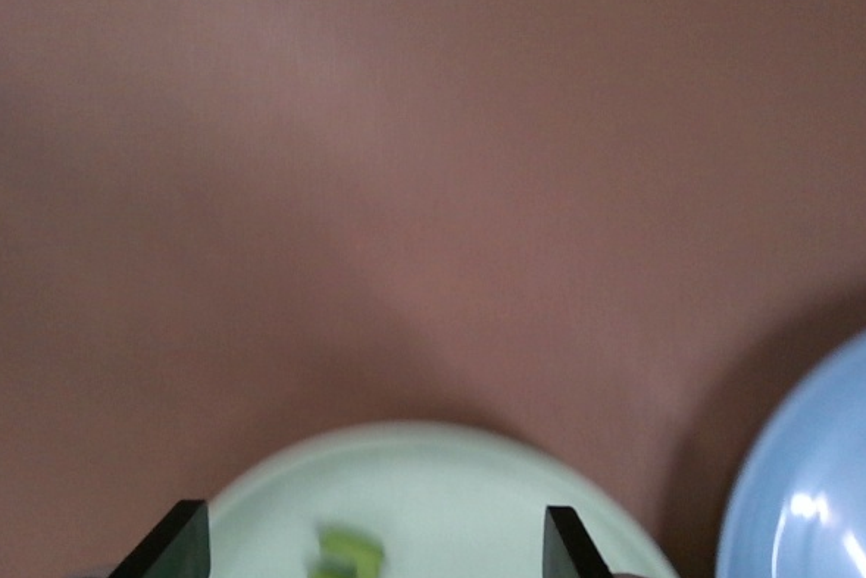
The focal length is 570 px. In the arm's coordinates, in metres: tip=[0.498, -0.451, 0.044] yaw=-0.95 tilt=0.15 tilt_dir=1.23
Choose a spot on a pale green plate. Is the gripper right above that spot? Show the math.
Pale green plate: at (452, 472)
Where the gripper would land: (394, 492)
Gap right in the image ≈ 0.021 m
Gap up in the image ≈ 0.007 m
Image right, in the arm's axes = (cos(yaw), sin(yaw)) = (cos(-0.95), sin(-0.95)) = (0.582, -0.813)
Image up, in the arm's axes = (-sin(yaw), cos(yaw)) = (0.813, 0.582)
Move = gap right × image right + gap up × image up = 0.021 × (0.582, -0.813) + 0.007 × (0.813, 0.582) = (0.018, -0.013) m
Goal = tip + move = (0.498, -0.451) + (0.018, -0.013) = (0.516, -0.464) m
Length of the move = √(0.018² + (-0.013)²) = 0.022 m
Lined up (within 0.02 m)? 0.022 ≥ 0.02, so no
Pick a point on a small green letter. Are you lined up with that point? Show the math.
Small green letter: at (347, 565)
Where the gripper would land: (394, 492)
Gap right in the image ≈ -0.018 m
Gap up in the image ≈ -0.027 m
Image right, in the arm's axes = (cos(yaw), sin(yaw)) = (cos(-0.95), sin(-0.95)) = (0.582, -0.813)
Image up, in the arm's axes = (-sin(yaw), cos(yaw)) = (0.813, 0.582)
Move = gap right × image right + gap up × image up = -0.018 × (0.582, -0.813) + (-0.027) × (0.813, 0.582) = (-0.032, -0.001) m
Goal = tip + move = (0.498, -0.451) + (-0.032, -0.001) = (0.466, -0.452) m
Length of the move = √((-0.032)² + (-0.001)²) = 0.032 m
Lined up (within 0.02 m)? 0.032 ≥ 0.02, so no
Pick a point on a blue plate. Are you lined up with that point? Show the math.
Blue plate: at (821, 503)
Where the gripper would land: (394, 492)
Gap right in the image ≈ 0.147 m
Gap up in the image ≈ -0.004 m
Image right, in the arm's axes = (cos(yaw), sin(yaw)) = (cos(-0.95), sin(-0.95)) = (0.582, -0.813)
Image up, in the arm's axes = (-sin(yaw), cos(yaw)) = (0.813, 0.582)
Move = gap right × image right + gap up × image up = 0.147 × (0.582, -0.813) + (-0.004) × (0.813, 0.582) = (0.082, -0.122) m
Goal = tip + move = (0.498, -0.451) + (0.082, -0.122) = (0.580, -0.573) m
Length of the move = √(0.082² + (-0.122)²) = 0.147 m
Lined up (within 0.02 m)? 0.147 ≥ 0.02, so no
